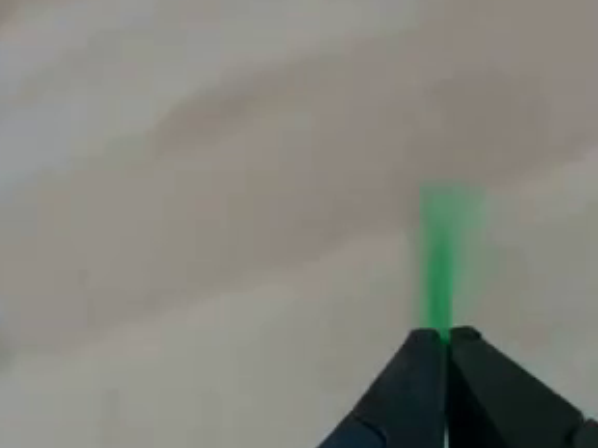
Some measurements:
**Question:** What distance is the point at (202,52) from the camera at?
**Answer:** 19cm

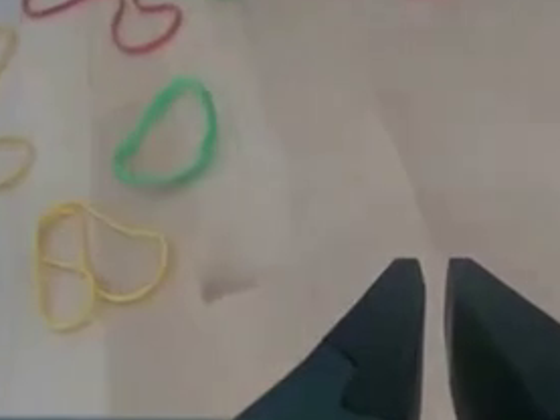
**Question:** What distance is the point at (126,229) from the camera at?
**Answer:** 31cm

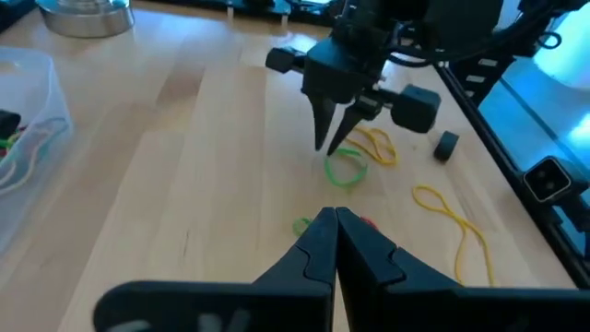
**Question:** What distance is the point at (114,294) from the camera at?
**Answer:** 4cm

